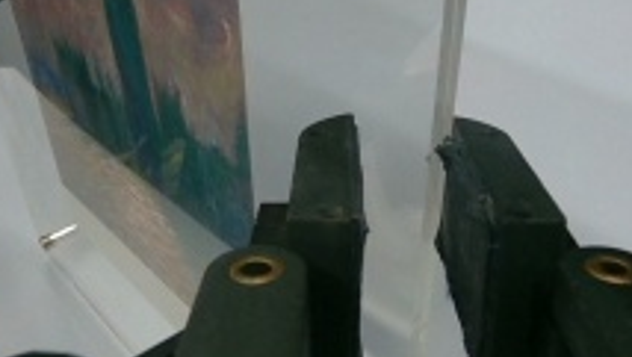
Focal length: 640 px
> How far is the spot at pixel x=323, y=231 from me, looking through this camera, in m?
It's about 0.076 m away.
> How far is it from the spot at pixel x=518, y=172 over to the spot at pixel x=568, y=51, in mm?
Around 305 mm, point to point.
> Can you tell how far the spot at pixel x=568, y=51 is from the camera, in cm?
Maybe 35.7 cm.
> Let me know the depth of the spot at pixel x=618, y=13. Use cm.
Looks like 36.5 cm.
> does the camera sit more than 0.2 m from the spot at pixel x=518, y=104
yes
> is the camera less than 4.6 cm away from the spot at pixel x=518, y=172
no
